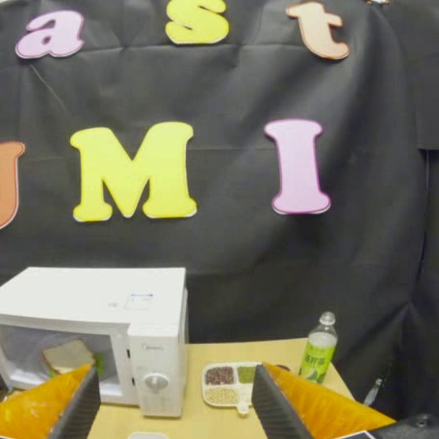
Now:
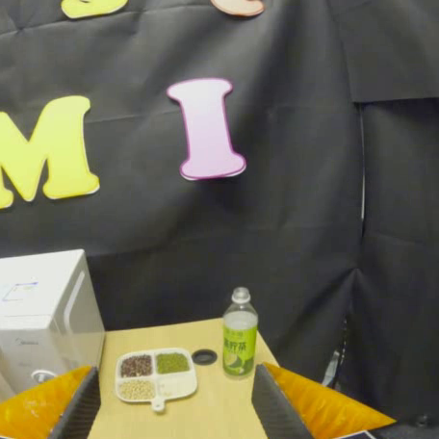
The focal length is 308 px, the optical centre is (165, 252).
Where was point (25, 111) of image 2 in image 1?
[129, 130]
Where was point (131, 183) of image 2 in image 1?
[225, 210]
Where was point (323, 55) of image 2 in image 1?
[398, 102]
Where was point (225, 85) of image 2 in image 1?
[316, 127]
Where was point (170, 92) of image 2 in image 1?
[267, 130]
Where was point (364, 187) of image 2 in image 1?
[423, 228]
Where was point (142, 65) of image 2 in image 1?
[242, 100]
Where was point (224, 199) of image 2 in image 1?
[306, 233]
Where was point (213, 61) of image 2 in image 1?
[305, 102]
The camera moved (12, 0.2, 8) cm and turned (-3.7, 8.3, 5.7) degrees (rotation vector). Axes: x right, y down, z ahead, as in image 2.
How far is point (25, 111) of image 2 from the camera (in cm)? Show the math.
In image 1: (129, 130)
Lens distortion: too large to triangulate
Depth by eye ≈ 69.4 cm
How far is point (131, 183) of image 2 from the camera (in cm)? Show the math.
In image 1: (225, 210)
Lens distortion: too large to triangulate
Depth by eye ≈ 77.1 cm
